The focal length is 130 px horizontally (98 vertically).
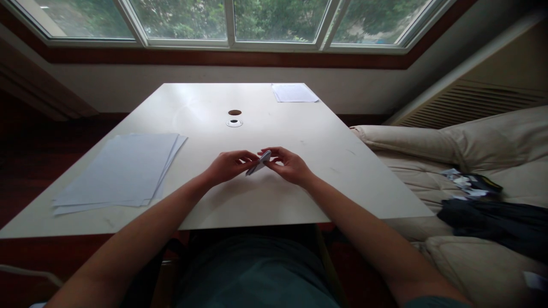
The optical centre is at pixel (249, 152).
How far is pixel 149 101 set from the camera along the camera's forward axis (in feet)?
2.251

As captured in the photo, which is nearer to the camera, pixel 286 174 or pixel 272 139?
pixel 286 174

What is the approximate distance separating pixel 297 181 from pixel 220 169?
0.543ft

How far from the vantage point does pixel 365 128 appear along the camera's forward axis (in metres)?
0.918

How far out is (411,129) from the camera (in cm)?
87.6

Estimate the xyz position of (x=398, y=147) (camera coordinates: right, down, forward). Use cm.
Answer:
(96.7, -4.7, 86.8)

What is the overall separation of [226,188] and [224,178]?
5.9 cm

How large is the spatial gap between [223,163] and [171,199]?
132 millimetres

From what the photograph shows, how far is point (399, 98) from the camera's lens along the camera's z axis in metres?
1.604

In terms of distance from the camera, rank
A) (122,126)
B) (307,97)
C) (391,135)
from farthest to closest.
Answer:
(391,135) > (307,97) > (122,126)

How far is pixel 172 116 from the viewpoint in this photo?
22.78 inches

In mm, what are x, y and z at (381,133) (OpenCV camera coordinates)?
(857, -171, 873)

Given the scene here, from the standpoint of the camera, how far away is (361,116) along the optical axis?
77.30 inches

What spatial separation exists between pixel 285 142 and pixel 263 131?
104 millimetres

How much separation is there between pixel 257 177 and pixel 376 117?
8.517 ft

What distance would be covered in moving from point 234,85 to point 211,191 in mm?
863

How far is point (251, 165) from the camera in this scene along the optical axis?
31.7 cm

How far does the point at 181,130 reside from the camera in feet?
1.672

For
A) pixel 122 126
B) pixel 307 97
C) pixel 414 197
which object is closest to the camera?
pixel 414 197

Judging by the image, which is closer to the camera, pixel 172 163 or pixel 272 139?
pixel 172 163

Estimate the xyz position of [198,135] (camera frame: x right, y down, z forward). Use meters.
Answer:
(-0.189, -0.087, 0.490)

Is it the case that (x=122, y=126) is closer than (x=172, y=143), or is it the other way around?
(x=172, y=143)

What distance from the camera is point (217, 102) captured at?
0.677 meters
